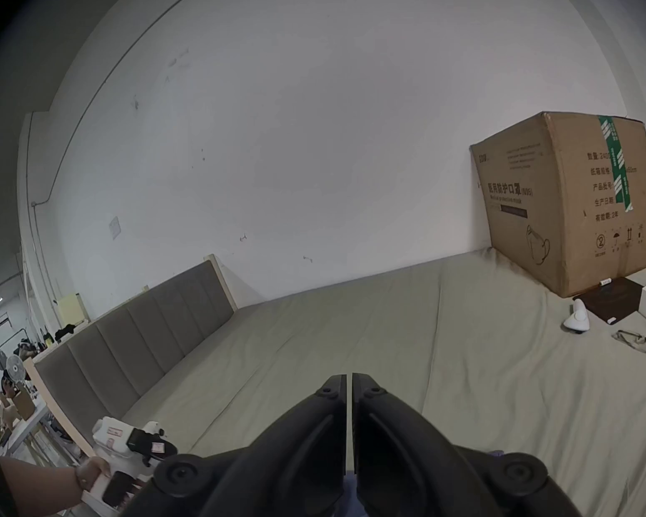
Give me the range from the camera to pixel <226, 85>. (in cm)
108.6 cm
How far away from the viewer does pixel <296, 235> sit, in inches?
48.1 in
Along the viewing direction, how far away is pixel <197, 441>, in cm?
40.3 cm
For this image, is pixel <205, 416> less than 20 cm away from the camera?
No
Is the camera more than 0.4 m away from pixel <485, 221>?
Yes
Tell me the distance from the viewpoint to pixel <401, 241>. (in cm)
109.2 cm
